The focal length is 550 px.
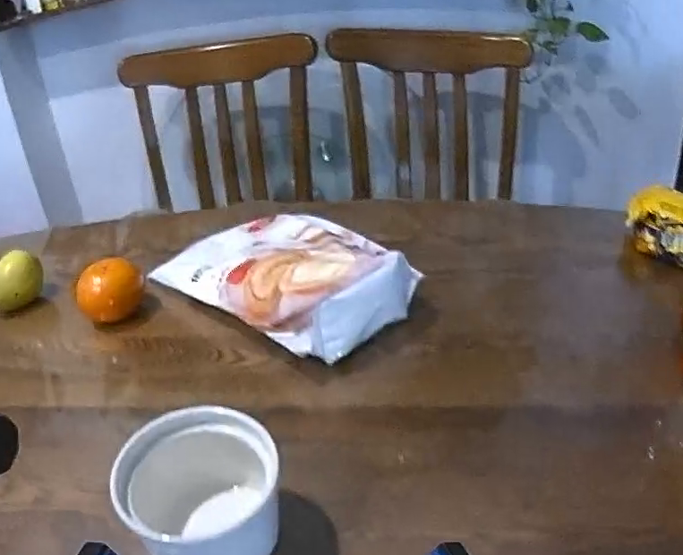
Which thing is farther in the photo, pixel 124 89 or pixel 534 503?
pixel 124 89

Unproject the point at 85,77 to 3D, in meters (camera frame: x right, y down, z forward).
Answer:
(-0.659, -0.579, 1.326)

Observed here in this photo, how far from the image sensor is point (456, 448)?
1.083ft

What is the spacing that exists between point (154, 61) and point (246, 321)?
930mm

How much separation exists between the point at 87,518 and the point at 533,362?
33.2cm

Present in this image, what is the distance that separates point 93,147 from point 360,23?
0.794m

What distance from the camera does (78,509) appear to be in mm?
294

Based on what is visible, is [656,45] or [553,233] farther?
[656,45]

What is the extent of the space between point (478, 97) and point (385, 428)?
1132mm

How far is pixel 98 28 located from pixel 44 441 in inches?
49.92

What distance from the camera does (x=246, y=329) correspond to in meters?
0.444

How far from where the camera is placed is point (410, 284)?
0.424 m

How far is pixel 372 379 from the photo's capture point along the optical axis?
0.388 metres

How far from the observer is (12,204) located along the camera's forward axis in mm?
1343

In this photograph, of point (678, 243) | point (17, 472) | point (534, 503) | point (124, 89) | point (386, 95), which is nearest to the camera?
point (534, 503)

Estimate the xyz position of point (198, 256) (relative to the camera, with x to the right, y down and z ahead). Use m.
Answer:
(-0.137, -0.023, 0.525)

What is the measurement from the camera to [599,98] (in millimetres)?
1297

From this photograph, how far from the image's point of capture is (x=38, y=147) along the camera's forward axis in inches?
52.10

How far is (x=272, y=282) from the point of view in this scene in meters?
0.406

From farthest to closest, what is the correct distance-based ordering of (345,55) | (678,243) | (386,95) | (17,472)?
1. (386,95)
2. (345,55)
3. (678,243)
4. (17,472)

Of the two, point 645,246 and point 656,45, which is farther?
point 656,45

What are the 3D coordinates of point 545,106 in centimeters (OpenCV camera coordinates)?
(52.7, -46.1, 132.8)

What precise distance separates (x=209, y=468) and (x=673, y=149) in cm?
154.3
